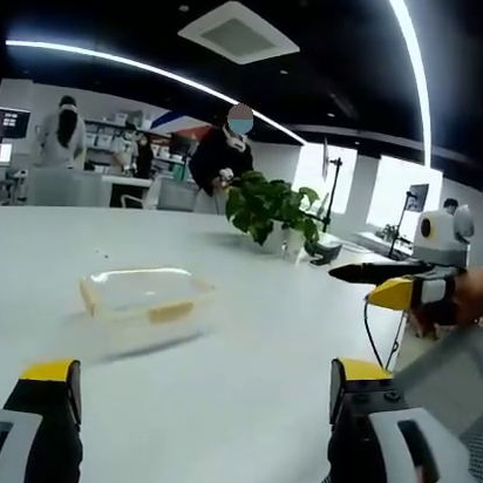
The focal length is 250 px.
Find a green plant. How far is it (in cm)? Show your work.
Pixel: (262, 203)
Endpoints: (226, 208), (299, 206)
Span in pixels = sqrt((299 - 226)**2 + (208 - 206)**2) = 73 px
Actual span ~ 26.0 cm
Depth = focal length * actual span / span in pixels = 250 * 26.0 / 73 = 89.0 cm
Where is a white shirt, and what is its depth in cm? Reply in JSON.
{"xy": [55, 156], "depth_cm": 192.9}
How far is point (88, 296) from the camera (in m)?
0.267
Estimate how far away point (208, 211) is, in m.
1.722
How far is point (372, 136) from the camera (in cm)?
451.3
